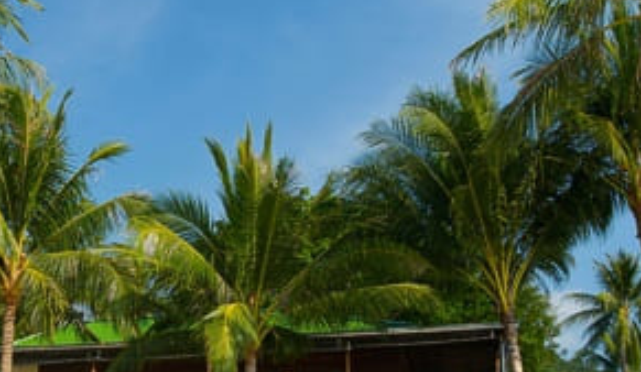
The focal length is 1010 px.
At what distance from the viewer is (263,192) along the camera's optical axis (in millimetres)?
20005

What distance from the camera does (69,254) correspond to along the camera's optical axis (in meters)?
18.9

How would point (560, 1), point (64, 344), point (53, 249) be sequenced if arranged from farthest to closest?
point (64, 344) > point (53, 249) > point (560, 1)

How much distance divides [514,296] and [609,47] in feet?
19.2

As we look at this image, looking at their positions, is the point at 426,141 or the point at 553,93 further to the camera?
the point at 426,141

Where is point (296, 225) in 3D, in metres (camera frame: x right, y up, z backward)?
(-0.50, -0.81, -20.45)

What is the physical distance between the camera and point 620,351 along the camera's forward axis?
41907mm

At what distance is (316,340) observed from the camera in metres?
22.2

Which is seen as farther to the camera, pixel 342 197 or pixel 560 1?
pixel 342 197

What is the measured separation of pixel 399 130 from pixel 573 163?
351 centimetres

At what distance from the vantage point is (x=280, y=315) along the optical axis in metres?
23.1

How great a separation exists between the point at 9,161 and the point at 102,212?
6.75 ft

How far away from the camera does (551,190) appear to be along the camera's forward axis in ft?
68.5

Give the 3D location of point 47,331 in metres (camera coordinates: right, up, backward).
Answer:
(-5.51, -2.93, -19.93)

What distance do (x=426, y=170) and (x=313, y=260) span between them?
2959mm

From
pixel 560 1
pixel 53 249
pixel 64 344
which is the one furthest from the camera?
pixel 64 344

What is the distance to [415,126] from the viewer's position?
20773 millimetres

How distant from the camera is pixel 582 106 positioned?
19.7 meters

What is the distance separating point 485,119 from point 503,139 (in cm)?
387

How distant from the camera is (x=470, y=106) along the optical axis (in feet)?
67.9

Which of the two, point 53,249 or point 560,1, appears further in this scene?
point 53,249

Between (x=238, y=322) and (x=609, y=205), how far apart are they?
792cm

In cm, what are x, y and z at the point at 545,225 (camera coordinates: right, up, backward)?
(452, -82, -2089)
